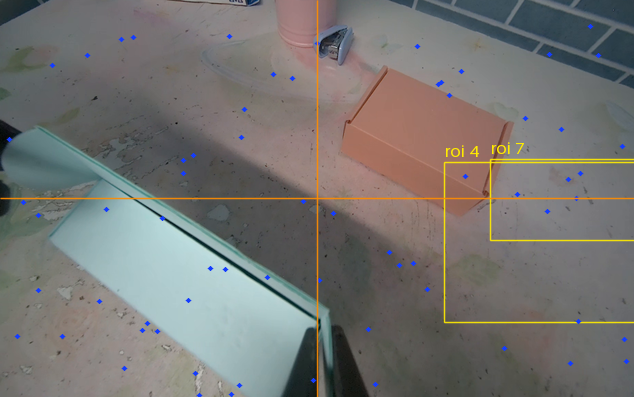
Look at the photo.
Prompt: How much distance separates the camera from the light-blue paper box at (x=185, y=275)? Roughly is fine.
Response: 0.11 m

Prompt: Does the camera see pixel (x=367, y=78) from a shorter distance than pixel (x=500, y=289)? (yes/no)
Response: no

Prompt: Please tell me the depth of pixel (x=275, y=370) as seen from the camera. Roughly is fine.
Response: 0.10 m

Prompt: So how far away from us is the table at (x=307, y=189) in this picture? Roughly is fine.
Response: 0.26 m

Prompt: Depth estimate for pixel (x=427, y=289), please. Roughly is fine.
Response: 0.22 m

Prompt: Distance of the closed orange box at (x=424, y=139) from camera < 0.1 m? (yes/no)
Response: no

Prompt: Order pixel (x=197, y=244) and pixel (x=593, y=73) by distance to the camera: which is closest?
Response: pixel (x=197, y=244)

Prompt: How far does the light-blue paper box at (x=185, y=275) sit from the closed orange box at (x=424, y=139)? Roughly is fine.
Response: 0.23 m

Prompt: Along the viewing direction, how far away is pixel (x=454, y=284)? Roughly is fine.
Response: 0.22 m

